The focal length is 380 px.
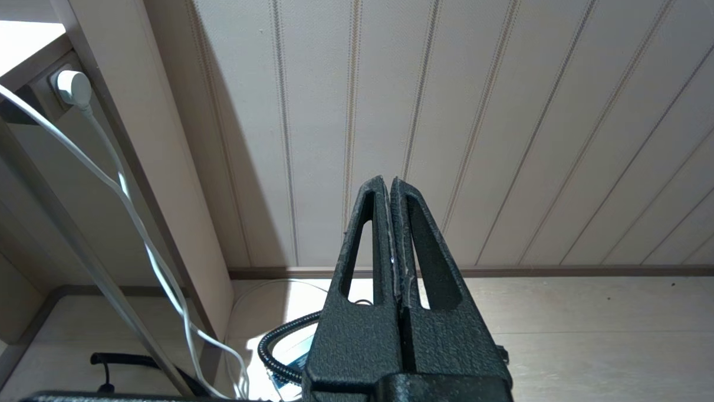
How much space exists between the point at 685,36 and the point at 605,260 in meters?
0.600

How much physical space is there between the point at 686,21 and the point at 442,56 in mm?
388

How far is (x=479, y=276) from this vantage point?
102.9cm

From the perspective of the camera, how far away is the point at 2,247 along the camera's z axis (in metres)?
0.839

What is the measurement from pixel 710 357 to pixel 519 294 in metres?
0.458

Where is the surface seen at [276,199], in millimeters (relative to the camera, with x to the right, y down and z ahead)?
(-169, -2, 798)

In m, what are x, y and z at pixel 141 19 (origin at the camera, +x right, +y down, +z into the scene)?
(-0.292, -0.247, 0.512)

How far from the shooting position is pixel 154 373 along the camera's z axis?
2.830 ft

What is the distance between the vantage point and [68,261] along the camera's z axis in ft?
3.046

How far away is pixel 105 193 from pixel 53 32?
47.6cm

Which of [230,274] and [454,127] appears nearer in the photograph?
[454,127]

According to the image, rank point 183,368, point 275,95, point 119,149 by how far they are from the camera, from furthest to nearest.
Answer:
1. point 183,368
2. point 275,95
3. point 119,149

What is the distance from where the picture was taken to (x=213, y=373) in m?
0.870

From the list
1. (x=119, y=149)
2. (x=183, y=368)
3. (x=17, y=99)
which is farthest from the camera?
(x=183, y=368)

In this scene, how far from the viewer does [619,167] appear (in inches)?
31.37

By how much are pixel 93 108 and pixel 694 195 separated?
1.169m

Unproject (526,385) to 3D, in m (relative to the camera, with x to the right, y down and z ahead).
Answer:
(0.390, 0.425, 0.874)

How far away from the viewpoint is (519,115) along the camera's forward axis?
689 millimetres

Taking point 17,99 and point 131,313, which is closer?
point 17,99

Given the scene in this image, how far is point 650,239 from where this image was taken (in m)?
0.978

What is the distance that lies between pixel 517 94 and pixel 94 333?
3.555 ft

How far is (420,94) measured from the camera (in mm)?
648

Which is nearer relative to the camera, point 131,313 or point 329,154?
point 131,313
